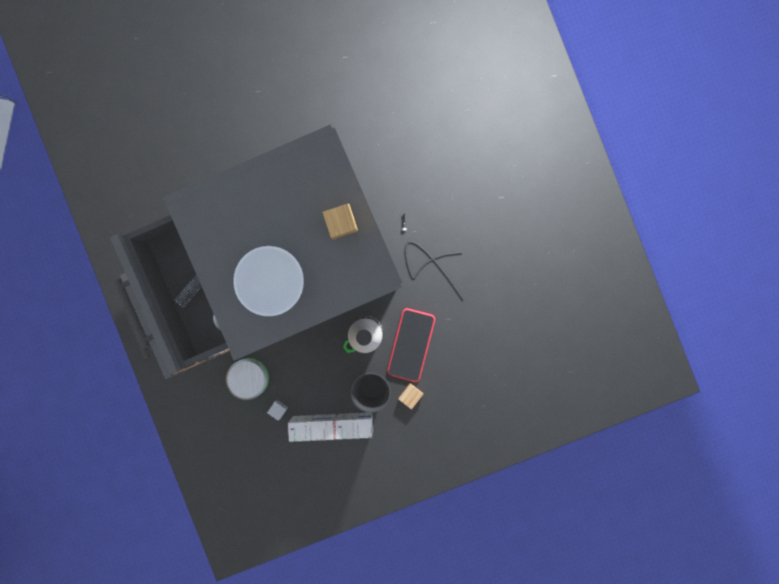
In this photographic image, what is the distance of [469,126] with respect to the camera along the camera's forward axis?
1659 millimetres

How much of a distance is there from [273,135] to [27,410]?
1469 millimetres

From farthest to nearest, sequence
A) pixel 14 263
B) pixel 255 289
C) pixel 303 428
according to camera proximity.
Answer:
pixel 14 263 → pixel 303 428 → pixel 255 289

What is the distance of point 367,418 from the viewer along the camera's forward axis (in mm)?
1588

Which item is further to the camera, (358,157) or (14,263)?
(14,263)

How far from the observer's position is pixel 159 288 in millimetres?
1135

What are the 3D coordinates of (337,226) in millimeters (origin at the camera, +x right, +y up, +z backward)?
(-68, 86, -1028)

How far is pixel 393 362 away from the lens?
5.423ft

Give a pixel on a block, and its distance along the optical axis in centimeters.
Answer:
[411, 396], 164.3 centimeters

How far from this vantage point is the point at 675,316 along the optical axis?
2532 millimetres

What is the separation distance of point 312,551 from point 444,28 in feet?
5.577

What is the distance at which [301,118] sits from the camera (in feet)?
5.445

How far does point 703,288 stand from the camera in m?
2.532

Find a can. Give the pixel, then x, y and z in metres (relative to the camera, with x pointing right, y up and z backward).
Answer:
[247, 379], at (-0.298, -0.182, -1.626)

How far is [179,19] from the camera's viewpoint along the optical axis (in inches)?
65.32

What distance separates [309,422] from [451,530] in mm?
1146

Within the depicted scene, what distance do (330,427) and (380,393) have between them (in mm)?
141

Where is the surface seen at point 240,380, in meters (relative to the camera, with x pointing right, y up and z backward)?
(-0.311, -0.186, -1.626)

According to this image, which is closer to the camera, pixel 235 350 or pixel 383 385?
pixel 235 350
